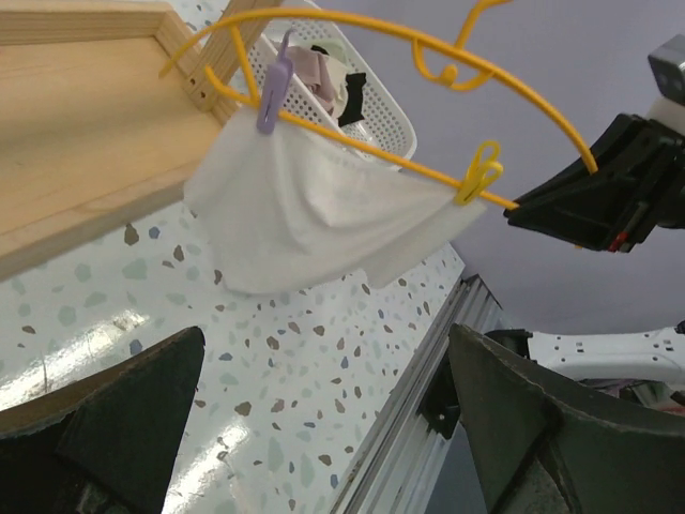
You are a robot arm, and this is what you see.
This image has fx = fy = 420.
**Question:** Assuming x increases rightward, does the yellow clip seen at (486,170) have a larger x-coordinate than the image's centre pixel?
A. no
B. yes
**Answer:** B

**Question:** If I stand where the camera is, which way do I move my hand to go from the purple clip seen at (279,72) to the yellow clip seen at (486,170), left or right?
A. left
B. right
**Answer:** B

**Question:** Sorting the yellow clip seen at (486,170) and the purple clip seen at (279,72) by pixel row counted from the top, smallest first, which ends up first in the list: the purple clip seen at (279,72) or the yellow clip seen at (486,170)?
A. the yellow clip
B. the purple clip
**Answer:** B

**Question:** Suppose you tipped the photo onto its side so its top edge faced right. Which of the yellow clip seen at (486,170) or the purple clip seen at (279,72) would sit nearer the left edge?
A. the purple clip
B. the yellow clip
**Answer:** B

